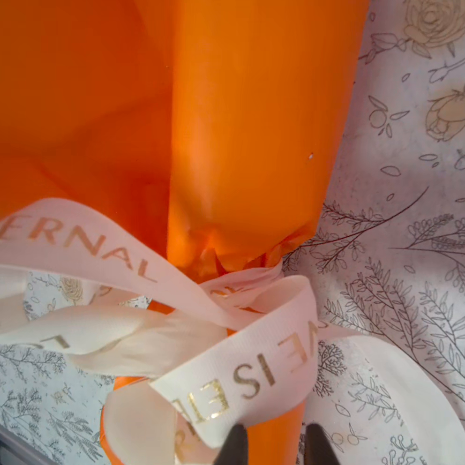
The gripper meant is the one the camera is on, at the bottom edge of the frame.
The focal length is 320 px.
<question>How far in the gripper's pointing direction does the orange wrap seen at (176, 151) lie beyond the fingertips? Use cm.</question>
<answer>Looks like 5.2 centimetres.</answer>
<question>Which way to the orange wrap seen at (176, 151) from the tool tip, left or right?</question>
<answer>Left, judging by the image.</answer>
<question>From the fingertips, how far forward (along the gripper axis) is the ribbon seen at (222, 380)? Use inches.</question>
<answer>I'd say 0.2 inches.</answer>
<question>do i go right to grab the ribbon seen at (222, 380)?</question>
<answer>No.</answer>
